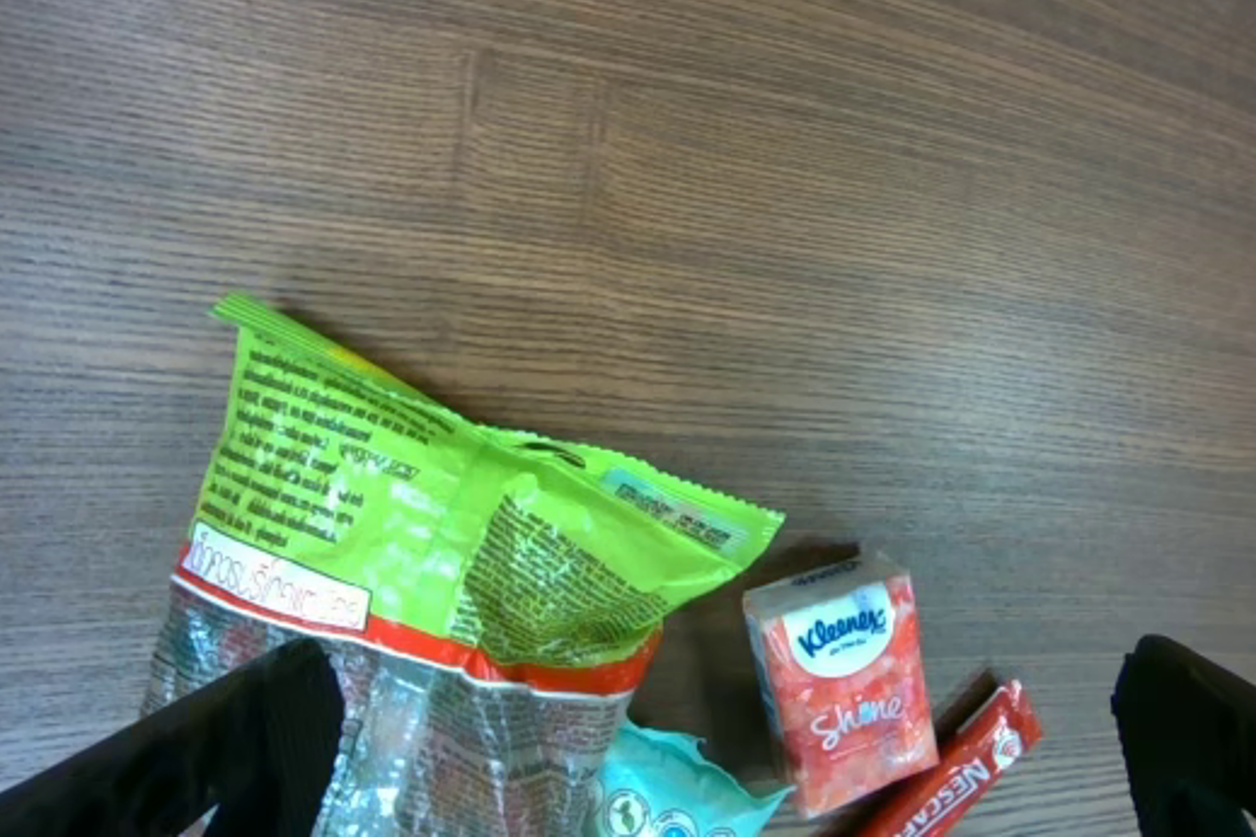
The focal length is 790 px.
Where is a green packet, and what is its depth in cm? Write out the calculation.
Position in the image: (480, 547)
Edge pixels: (399, 654), (493, 426)
Size in the image = √((493 − 399)² + (654 − 426)²) = 247 px
Real size ≈ 5.7 cm
Distance = focal length × real size ÷ size in the image = 790 × 5.7 ÷ 247 = 18.2 cm
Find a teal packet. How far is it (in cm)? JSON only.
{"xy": [669, 797], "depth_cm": 23.0}
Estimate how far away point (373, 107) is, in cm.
20.6
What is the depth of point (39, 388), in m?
0.186
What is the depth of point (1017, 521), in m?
0.303
